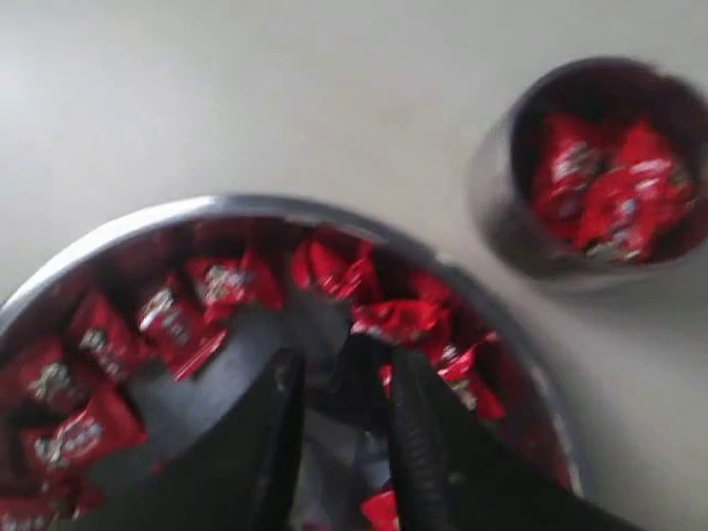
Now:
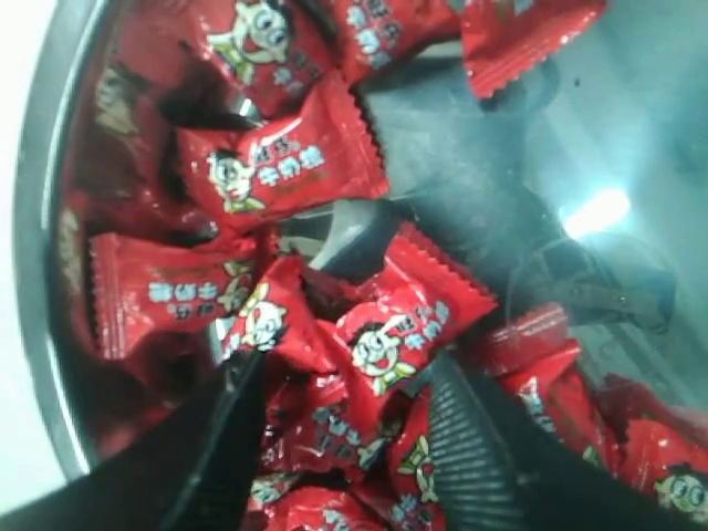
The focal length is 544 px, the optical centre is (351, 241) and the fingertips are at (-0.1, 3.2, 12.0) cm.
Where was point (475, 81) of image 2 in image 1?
[176, 371]
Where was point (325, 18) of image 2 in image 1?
[94, 360]
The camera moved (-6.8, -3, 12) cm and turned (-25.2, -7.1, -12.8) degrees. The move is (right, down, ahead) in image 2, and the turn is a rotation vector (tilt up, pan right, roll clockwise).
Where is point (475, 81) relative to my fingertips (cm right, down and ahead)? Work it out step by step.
In image 1: (176, 371)
Lens distortion: small
Corrected for the turn = (176, 371) rotated by (25.2, 7.1, 12.8) degrees = (250, 95)
Shift in x = 250 - 475 = -225 px
Pixels from centre = 250 - 351 = -101 px
Depth = (focal length * move right - pixels from centre * move ahead) / shift = (544 * (-6.8) - (-101) * 12) / (-225) = (-3699.2 - (-1212)) / (-225) = -2487.2 / (-225) = 11.1 cm
Right of the camera = (x - centre x) * depth / focal length = (475 - 351) * 11.1 / 544 = 2.5 cm
Down from the camera = (y - centre y) * depth / focal length = (81 - 241) * 11.1 / 544 = -3.3 cm
From the fingertips = (right, down, depth) - fingertips = (2.5, -3.3, 11.1) - (-0.1, 3.2, 12.0) = (2.6, -6.5, -0.9) cm
If I closed now, would that point be between the fingertips? no
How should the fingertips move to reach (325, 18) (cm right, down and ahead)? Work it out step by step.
In image 1: (94, 360)
Lens distortion: small
Corrected for the turn = (94, 360) rotated by (25.2, 7.1, 12.8) degrees = (175, 67)
Shift in x = 175 - 325 = -150 px
Pixels from centre = 175 - 351 = -176 px
Depth = (focal length * move right - pixels from centre * move ahead) / shift = (544 * (-6.8) - (-176) * 12) / (-150) = (-3699.2 - (-2112)) / (-150) = -1587.2 / (-150) = 10.6 cm
Right of the camera = (x - centre x) * depth / focal length = (325 - 351) * 10.6 / 544 = -0.5 cm
Down from the camera = (y - centre y) * depth / focal length = (18 - 241) * 10.6 / 544 = -4.3 cm
From the fingertips = (right, down, depth) - fingertips = (-0.5, -4.3, 10.6) - (-0.1, 3.2, 12.0) = (-0.4, -7.5, -1.4) cm
If I closed now, would that point be between the fingertips? no
